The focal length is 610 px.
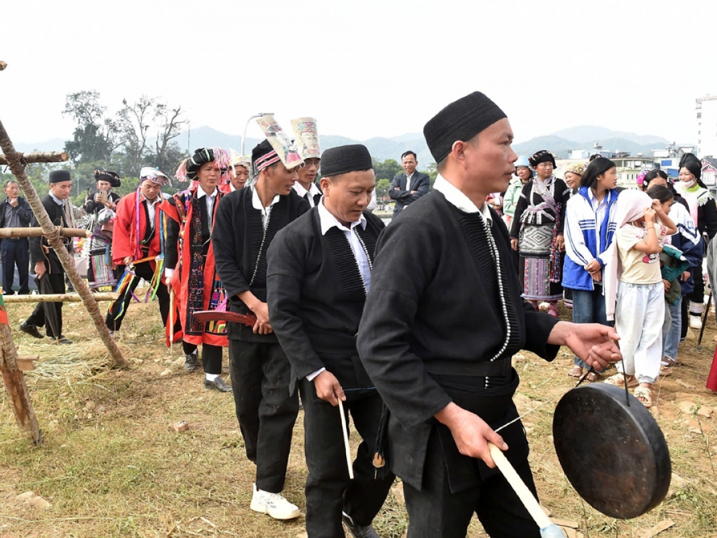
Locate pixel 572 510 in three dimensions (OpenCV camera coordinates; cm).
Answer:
(124, 140, 357)

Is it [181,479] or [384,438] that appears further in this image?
[181,479]

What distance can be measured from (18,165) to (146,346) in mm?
3518

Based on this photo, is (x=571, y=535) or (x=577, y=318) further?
(x=577, y=318)

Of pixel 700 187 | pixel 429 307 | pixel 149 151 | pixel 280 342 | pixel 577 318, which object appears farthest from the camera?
pixel 149 151

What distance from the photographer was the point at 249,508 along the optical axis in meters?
3.66

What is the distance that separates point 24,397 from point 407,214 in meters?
3.65

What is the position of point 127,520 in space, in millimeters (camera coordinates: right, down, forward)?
(-1307, 1422, 3421)

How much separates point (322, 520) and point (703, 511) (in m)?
2.24

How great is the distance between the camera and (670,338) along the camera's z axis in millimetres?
6368

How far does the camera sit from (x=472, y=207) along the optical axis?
6.68 feet

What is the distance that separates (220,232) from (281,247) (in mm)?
929

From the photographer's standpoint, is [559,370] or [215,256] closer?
[215,256]

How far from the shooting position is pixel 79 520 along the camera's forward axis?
11.4 ft

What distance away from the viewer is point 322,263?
9.60 feet

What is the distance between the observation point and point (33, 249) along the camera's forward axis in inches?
287

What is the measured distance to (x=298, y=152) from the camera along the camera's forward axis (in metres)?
3.88

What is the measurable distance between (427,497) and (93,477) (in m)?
2.79

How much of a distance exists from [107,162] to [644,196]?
164 feet

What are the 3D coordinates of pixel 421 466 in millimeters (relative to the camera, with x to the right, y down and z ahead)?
(210, 655, 2032)

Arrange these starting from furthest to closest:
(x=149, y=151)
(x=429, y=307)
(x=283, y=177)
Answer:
(x=149, y=151) → (x=283, y=177) → (x=429, y=307)

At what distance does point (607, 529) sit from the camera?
3343mm

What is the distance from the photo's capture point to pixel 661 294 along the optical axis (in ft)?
17.3
